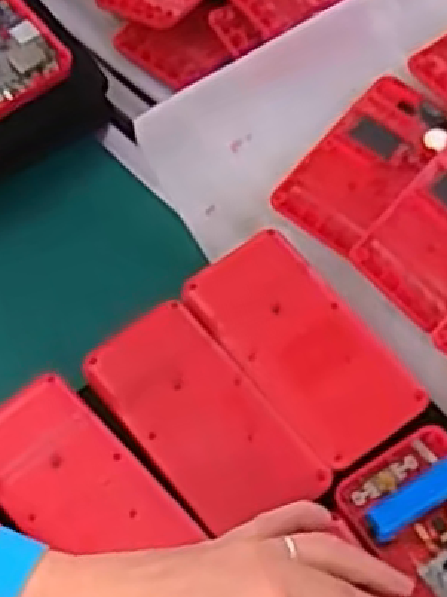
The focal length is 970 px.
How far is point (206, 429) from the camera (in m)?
0.451
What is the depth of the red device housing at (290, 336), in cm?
47.4
